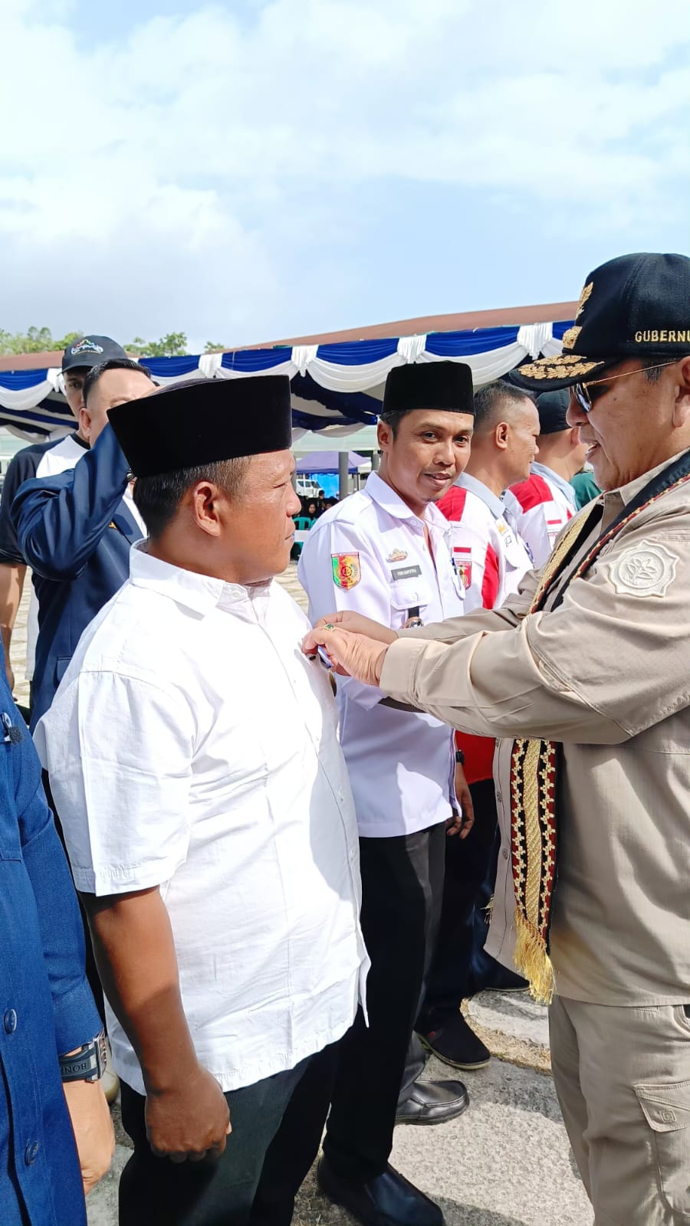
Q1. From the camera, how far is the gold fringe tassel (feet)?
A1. 4.5 feet.

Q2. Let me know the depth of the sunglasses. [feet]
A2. 4.4 feet.

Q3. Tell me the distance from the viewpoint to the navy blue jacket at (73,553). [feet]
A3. 6.0 feet.

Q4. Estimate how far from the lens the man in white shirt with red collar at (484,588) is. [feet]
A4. 8.3 feet.

